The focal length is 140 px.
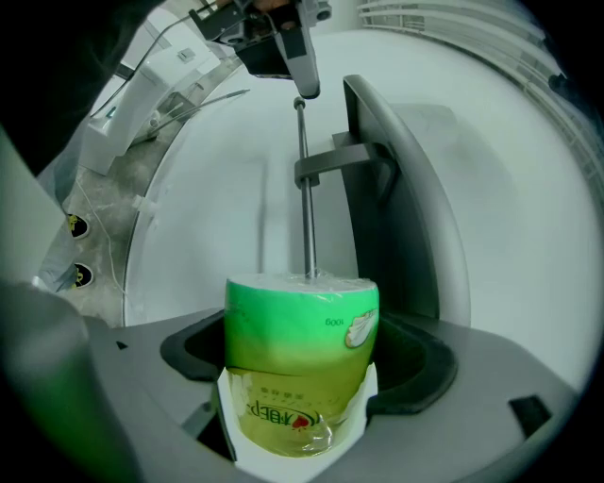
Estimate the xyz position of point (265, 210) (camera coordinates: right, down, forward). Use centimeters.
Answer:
(-5.6, -4.4, 22.0)

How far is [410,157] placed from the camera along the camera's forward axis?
0.228 ft

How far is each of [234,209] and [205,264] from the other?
11.8 centimetres

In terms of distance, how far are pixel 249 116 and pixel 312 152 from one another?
32.6cm

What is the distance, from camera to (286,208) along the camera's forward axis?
0.682ft

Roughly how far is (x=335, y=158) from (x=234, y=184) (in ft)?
0.773

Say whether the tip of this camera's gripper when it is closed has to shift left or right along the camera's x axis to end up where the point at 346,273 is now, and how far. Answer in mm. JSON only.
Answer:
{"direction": "right", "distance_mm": 60}

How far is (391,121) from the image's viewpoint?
3.08 inches

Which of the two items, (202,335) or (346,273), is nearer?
(202,335)

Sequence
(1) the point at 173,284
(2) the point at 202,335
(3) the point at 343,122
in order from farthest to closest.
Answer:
(1) the point at 173,284, (3) the point at 343,122, (2) the point at 202,335

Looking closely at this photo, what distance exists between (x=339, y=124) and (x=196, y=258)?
384mm

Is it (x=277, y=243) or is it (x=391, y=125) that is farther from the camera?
(x=277, y=243)

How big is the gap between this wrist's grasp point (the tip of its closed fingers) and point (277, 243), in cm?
10.5

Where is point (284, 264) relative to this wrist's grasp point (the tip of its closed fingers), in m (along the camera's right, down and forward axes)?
(-0.015, -0.019, 0.080)

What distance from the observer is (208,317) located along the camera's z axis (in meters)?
0.071

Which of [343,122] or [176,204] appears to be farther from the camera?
[176,204]

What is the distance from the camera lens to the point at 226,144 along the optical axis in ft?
1.101

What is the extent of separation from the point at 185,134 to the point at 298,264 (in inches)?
41.65

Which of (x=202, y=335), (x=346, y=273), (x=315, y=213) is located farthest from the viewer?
(x=315, y=213)

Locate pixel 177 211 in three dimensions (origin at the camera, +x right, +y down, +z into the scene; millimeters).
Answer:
(-354, -78, 330)

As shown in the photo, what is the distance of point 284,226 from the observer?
200 millimetres

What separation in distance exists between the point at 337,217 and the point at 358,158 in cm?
9.0

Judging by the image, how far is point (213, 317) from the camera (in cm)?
7.4

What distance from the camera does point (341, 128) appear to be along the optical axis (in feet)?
0.719

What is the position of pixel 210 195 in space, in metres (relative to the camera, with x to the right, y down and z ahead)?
(-0.206, -0.098, 0.286)

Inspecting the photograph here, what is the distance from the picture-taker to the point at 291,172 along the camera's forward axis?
0.737ft

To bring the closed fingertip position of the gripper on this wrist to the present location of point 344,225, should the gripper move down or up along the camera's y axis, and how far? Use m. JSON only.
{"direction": "up", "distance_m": 0.069}
